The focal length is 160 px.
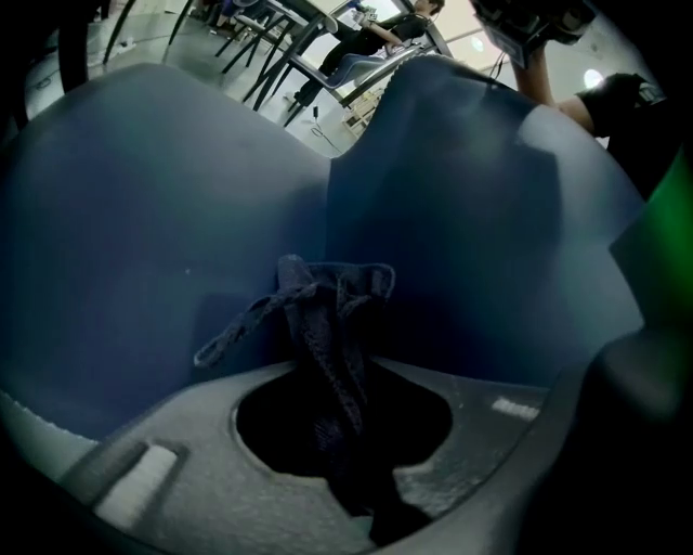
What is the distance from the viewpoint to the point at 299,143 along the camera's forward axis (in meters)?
0.20

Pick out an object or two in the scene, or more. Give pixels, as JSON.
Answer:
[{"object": "dark cloth", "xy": [324, 314]}]

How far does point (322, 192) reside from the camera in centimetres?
20.8

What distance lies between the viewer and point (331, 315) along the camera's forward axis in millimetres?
109

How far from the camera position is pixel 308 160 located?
205 mm

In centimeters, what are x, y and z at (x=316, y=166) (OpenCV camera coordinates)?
(-3.9, -16.0, 21.4)

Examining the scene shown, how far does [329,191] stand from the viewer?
0.21 meters

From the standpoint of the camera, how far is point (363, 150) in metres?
0.20

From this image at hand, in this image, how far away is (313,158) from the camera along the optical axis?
0.21 meters

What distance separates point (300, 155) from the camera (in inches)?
7.77
